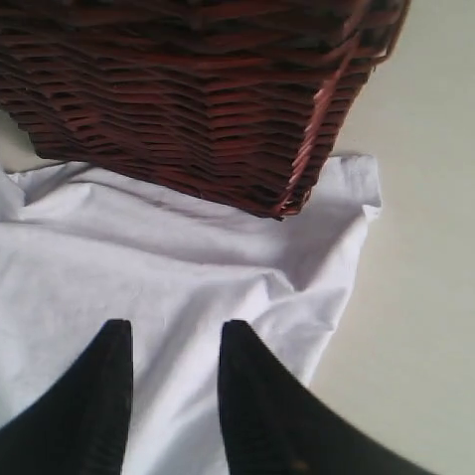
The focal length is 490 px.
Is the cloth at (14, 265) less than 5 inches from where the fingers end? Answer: no
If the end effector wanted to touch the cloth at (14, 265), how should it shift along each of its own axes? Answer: left: 4.8 inches, then down: 3.6 inches, then forward: 9.5 inches
